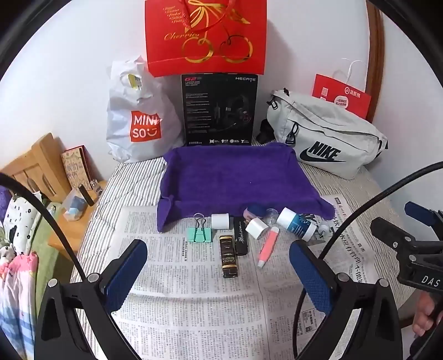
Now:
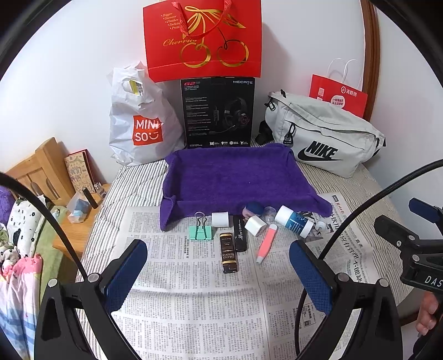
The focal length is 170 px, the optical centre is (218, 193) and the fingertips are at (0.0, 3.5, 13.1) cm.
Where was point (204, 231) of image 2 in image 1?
[203, 233]
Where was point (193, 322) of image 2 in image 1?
[192, 329]
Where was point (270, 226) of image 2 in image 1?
[272, 229]
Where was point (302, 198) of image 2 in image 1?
[304, 199]
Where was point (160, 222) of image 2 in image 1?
[157, 223]
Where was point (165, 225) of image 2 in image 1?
[162, 226]
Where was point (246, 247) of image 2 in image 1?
[246, 251]
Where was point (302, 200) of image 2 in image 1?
[305, 202]
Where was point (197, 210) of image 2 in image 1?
[196, 211]
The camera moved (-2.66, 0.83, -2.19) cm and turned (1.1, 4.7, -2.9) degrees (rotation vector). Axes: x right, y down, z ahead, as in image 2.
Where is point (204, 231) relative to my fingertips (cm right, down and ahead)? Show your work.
Match in image 1: (203, 233)
Lens distortion: small
Without the rotation = (203, 233) rotated by (-1.1, -4.7, 2.9) degrees = (187, 236)
Parallax in x = 187 − 204 = -17 px
Pixels from centre = 187 − 218 = -31 px
Depth = (focal length × move right − pixels from centre × move ahead) ÷ parallax = (170 × (-2.66) − (-31) × (-2.19)) ÷ (-17) = (-452.2 − 67.89) ÷ (-17) = -520.09 ÷ (-17) = 30.6 cm
Right of the camera ≈ -2.5 cm
Down from the camera ≈ 7.0 cm
Offset = (right, down, depth) − fingertips = (-2.5, 7.0, 30.6) − (0.0, 3.5, 13.1) = (-2.5, 3.5, 17.5) cm
Between the fingers? no
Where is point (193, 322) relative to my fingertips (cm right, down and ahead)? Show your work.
Match in image 1: (192, 329)
Lens distortion: too large to triangulate
Depth ≈ 19.5 cm
Right of the camera ≈ -3.6 cm
Down from the camera ≈ 19.0 cm
Offset = (right, down, depth) − fingertips = (-3.6, 19.0, 19.5) − (0.0, 3.5, 13.1) = (-3.6, 15.5, 6.4) cm
Between the fingers? no
